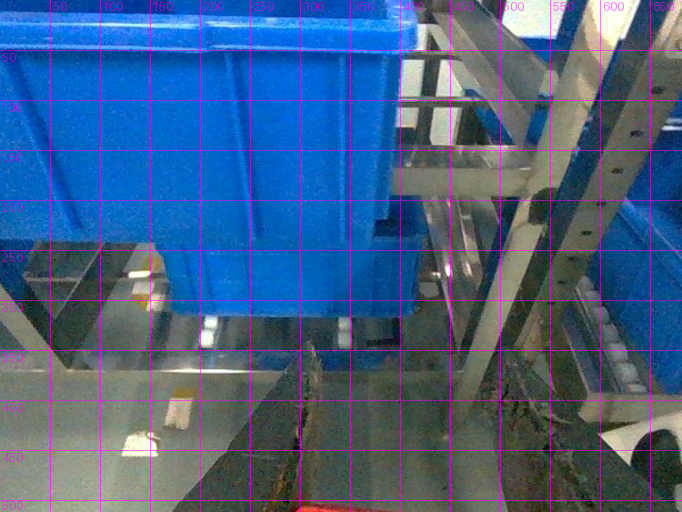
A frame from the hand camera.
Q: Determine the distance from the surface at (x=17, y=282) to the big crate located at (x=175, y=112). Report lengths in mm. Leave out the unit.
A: 568
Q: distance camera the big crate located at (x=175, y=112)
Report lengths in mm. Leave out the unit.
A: 335
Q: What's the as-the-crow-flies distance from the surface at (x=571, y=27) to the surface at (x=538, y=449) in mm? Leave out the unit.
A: 512
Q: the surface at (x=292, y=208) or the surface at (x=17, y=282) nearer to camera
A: surface at (x=292, y=208)
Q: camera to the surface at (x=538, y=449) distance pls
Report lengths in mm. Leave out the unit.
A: 76
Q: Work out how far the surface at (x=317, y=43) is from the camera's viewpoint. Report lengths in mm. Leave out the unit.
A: 295
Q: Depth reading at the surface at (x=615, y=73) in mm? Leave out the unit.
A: 500
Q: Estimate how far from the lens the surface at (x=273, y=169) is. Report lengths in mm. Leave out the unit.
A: 359
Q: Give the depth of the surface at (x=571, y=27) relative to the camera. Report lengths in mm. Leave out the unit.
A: 486
